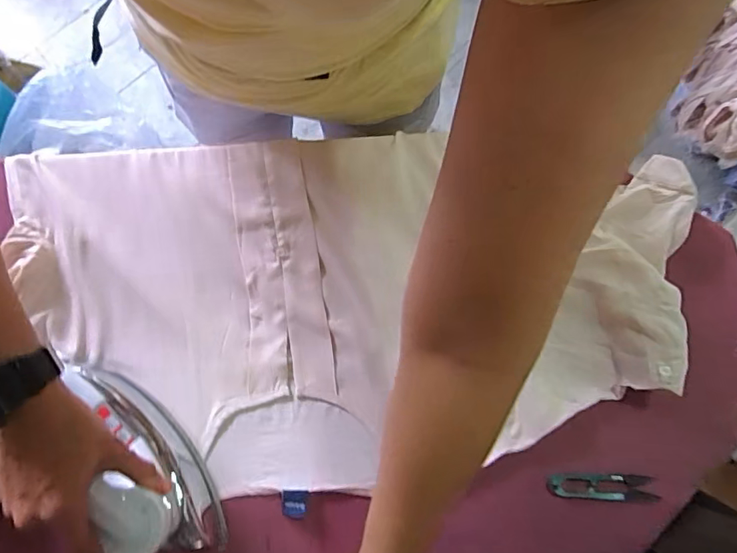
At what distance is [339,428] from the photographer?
0.469 m

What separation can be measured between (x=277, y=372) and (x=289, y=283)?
9.5 centimetres

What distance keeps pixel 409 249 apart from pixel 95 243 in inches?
13.45

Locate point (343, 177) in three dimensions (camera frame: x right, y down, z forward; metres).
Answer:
(-0.031, -0.112, 0.541)

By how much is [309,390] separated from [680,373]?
0.345 meters

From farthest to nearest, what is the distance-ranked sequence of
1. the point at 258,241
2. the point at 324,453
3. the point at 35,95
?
the point at 35,95 → the point at 258,241 → the point at 324,453

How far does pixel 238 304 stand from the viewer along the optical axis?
0.493 meters

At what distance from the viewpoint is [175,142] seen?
142.8 cm

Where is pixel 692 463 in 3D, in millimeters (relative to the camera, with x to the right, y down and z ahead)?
(313, 183, 483)

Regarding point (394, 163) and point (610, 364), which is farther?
point (394, 163)

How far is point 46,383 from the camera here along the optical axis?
0.317 meters

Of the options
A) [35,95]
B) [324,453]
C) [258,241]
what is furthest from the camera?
[35,95]

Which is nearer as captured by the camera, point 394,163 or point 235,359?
point 235,359

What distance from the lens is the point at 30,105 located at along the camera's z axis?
91.8cm

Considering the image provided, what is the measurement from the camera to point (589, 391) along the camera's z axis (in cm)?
48.3

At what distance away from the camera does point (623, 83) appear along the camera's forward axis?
19.7cm

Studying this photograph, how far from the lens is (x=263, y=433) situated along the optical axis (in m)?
0.463

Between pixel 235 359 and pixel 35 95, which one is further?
pixel 35 95

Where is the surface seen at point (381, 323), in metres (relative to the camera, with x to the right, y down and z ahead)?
(0.012, 0.050, 0.497)

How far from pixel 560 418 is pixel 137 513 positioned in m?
0.388

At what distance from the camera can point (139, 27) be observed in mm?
469

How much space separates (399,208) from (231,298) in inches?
8.25

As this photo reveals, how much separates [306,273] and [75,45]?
1.527 metres
